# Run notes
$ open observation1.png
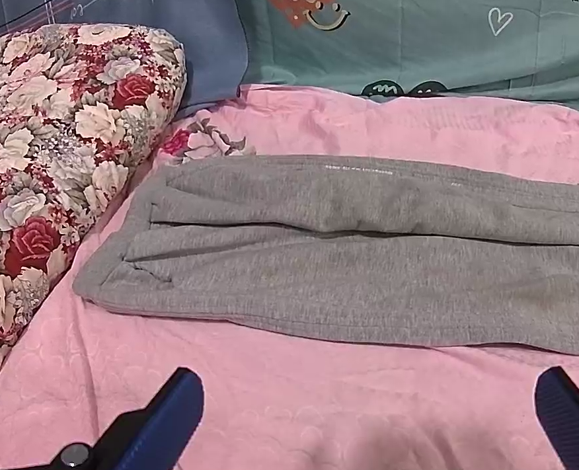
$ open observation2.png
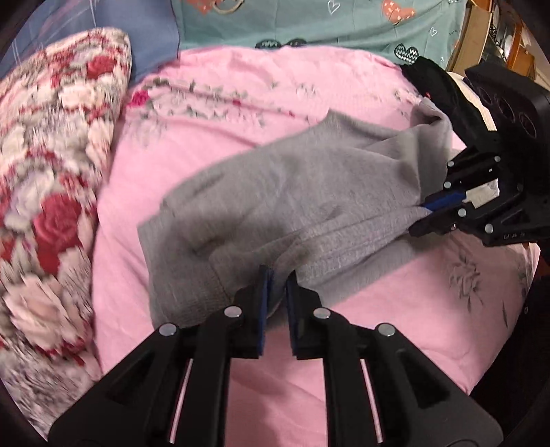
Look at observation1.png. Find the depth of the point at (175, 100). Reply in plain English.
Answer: Estimated at 63.2 centimeters.
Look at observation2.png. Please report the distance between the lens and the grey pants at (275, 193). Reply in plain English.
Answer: Approximately 16.8 centimeters.
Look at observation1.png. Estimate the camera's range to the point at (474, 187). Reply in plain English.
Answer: 45.5 centimeters or so.
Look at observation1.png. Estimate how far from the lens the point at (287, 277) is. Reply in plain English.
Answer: 38.7 centimeters or so.
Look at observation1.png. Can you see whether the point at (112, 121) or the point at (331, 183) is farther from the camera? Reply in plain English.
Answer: the point at (112, 121)
